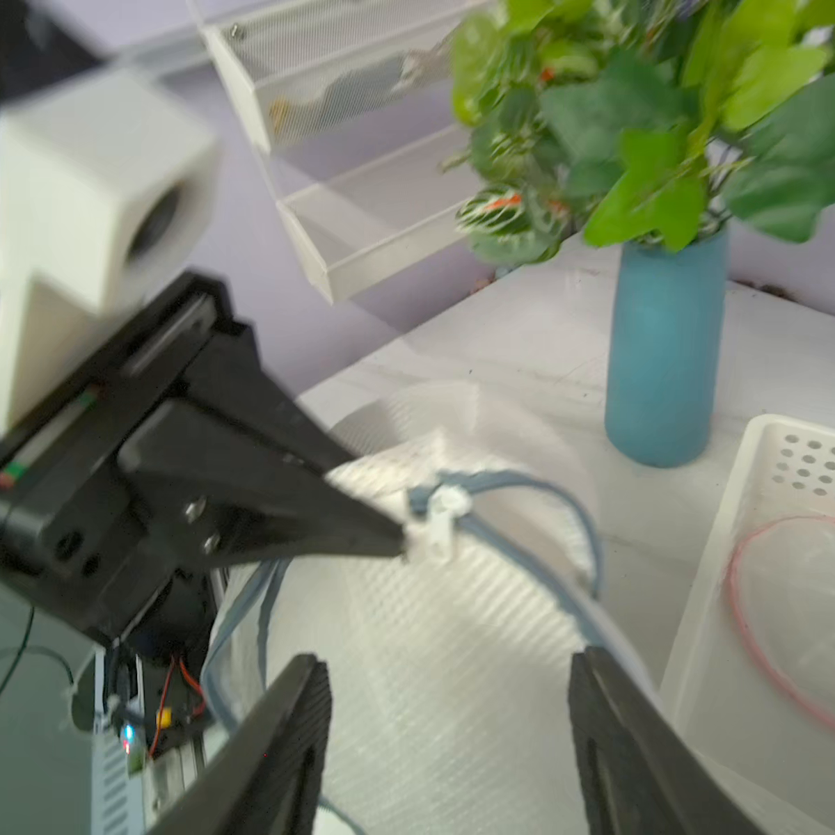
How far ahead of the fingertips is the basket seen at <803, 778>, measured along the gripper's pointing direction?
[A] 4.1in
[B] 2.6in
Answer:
[A] 4.1in
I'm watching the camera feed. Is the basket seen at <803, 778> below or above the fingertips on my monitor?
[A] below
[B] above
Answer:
[A] below
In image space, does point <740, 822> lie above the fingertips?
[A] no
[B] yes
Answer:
[A] no
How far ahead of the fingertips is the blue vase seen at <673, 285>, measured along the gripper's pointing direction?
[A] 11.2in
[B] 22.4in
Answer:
[A] 11.2in
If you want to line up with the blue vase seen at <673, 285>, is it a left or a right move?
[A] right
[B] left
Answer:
[A] right
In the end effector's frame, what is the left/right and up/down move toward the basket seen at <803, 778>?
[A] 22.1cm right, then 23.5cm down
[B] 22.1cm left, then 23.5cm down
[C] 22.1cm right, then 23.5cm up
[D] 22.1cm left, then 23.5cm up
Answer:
[A] 22.1cm right, then 23.5cm down
